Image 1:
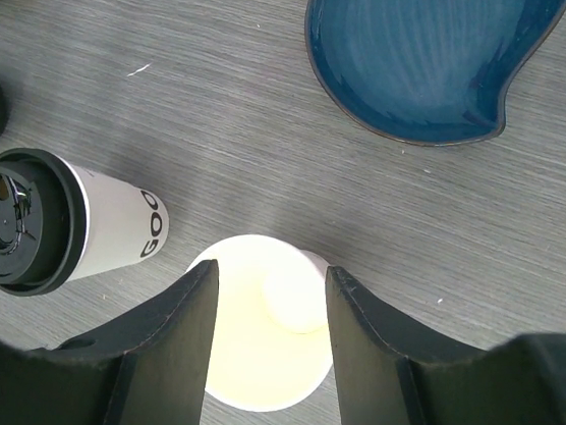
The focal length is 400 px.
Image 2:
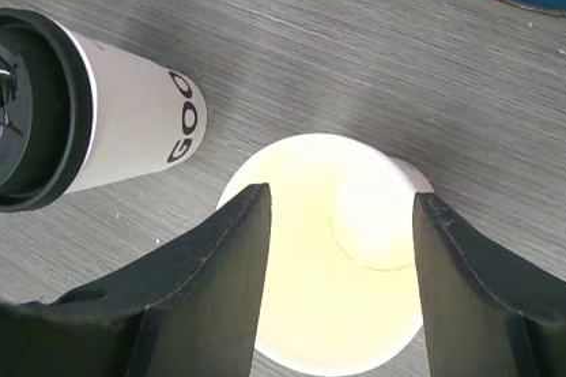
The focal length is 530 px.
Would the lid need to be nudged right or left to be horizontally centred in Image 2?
Right
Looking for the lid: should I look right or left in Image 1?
Left
